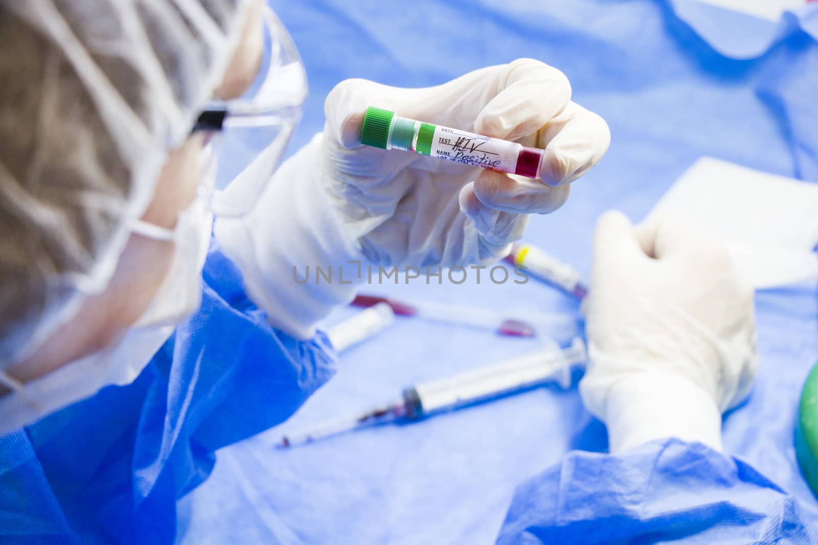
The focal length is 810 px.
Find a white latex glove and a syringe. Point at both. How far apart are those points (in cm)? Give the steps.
White latex glove: pixel (409, 189), depth ~ 39.6 cm
Syringe: pixel (460, 392), depth ~ 44.8 cm
Difference in the image plane ~ 11.0 cm
Depth difference = 44.8 - 39.6 = 5.2 cm
Total distance = sqrt(difference in the image plane**2 + depth difference**2) = sqrt(11.0**2 + 5.2**2) = 12.2 cm
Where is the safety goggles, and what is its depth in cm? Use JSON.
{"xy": [255, 125], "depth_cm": 29.1}
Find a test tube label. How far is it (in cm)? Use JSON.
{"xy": [467, 148], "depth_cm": 31.4}
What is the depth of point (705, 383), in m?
0.420
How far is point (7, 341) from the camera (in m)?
0.229
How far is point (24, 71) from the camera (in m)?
0.215
